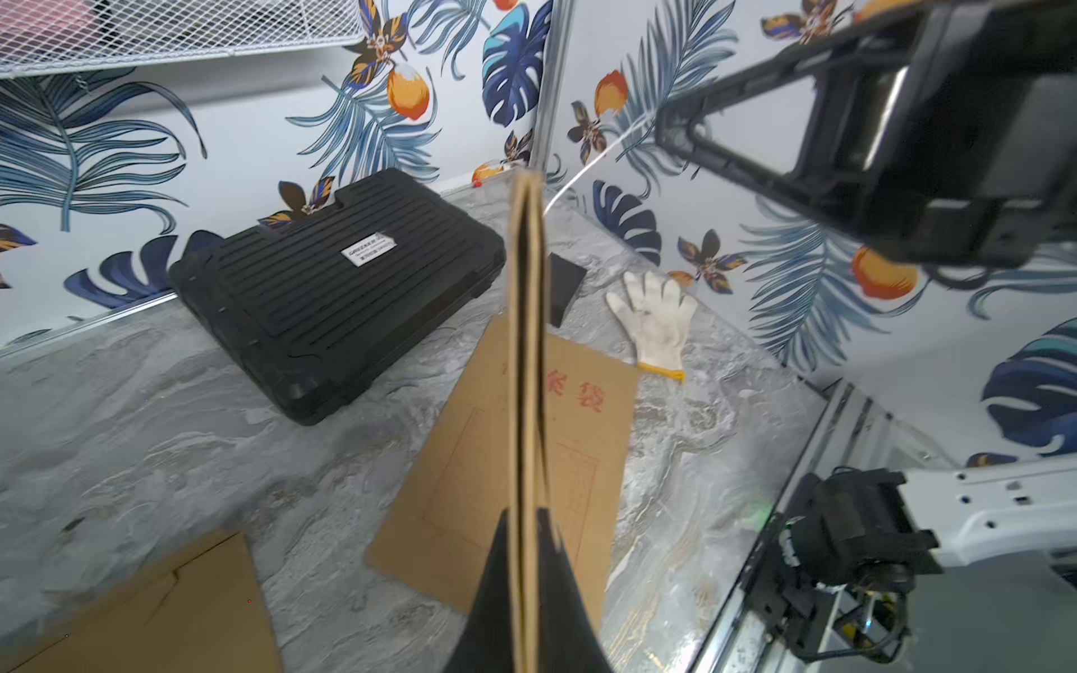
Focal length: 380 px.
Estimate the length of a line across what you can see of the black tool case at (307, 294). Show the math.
Real size ≈ 35.8 cm
Opposite edges: (232, 357), (431, 192)
Apparent size = √((431 - 232)² + (357 - 192)²) = 259 px
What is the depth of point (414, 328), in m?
0.490
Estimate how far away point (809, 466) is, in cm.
50.9
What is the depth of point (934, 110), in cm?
12.0
